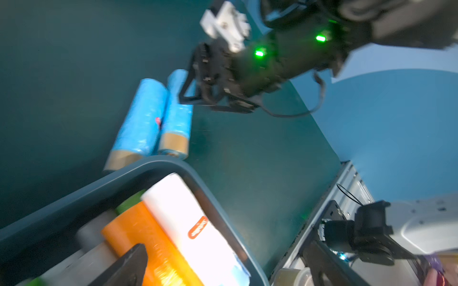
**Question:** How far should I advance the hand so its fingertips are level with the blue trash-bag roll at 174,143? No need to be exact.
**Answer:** 6 in

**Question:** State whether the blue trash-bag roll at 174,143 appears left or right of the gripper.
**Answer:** left

